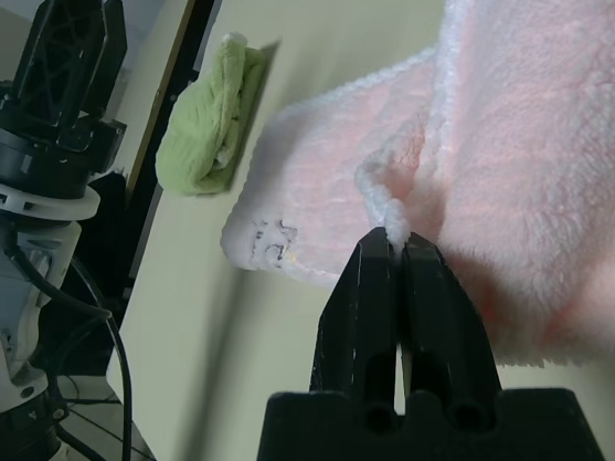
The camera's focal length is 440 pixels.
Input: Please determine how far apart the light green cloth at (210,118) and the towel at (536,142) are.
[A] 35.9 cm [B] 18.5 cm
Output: [A]
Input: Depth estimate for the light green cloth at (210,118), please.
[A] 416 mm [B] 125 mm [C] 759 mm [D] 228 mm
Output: [A]
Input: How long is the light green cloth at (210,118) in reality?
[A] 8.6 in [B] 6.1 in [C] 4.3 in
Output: [B]
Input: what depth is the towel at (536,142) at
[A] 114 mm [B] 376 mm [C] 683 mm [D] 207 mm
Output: [A]
